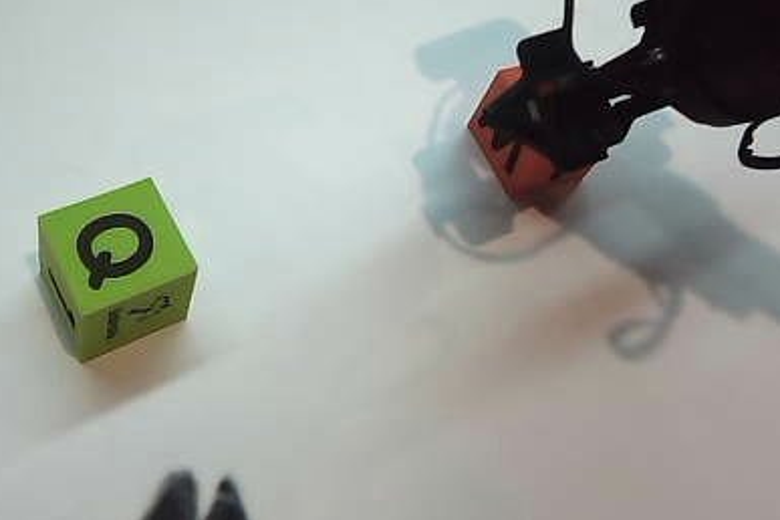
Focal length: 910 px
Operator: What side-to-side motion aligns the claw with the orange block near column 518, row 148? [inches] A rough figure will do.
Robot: right: 5
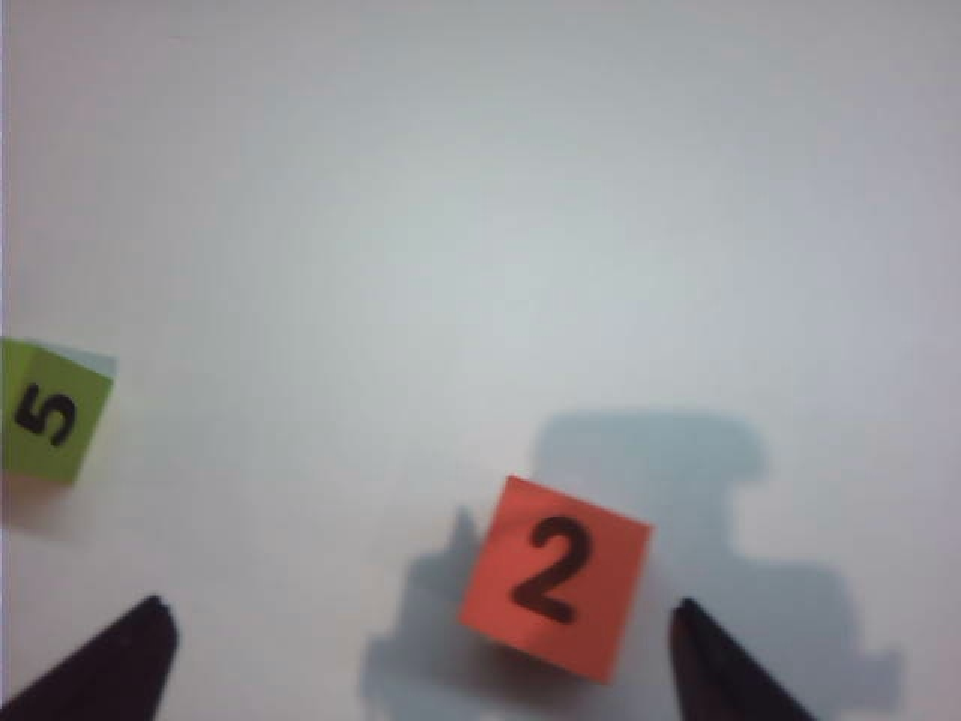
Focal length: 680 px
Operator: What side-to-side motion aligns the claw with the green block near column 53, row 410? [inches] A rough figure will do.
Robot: left: 7
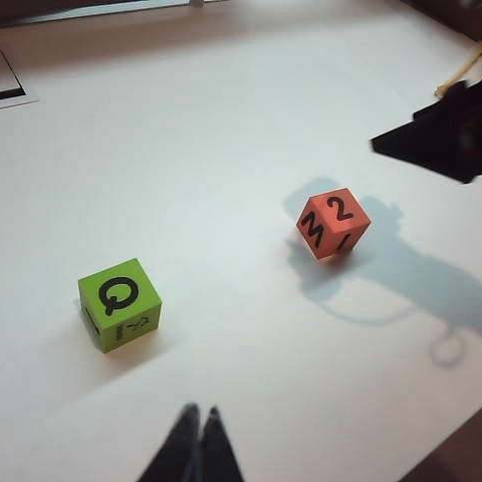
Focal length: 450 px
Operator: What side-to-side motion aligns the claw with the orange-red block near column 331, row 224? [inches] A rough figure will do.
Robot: right: 4
